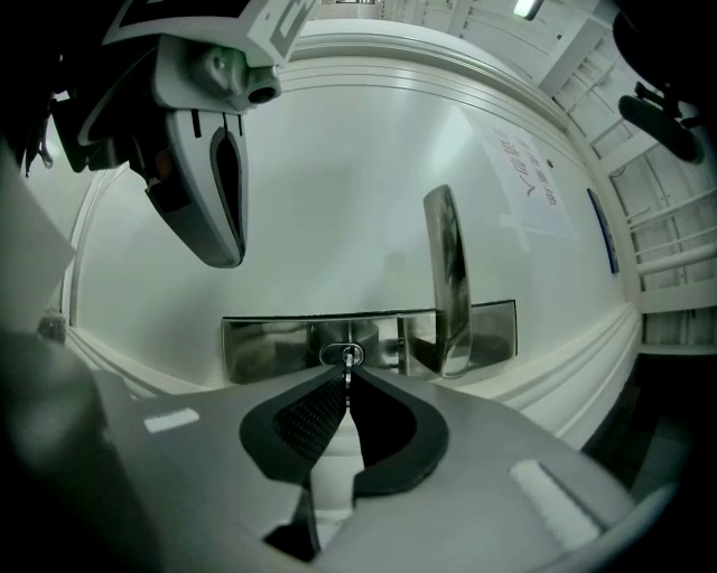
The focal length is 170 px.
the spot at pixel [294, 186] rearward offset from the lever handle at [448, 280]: 2.8 inches
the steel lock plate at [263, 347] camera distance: 5.7 inches
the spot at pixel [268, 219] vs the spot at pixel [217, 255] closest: The spot at pixel [217, 255]
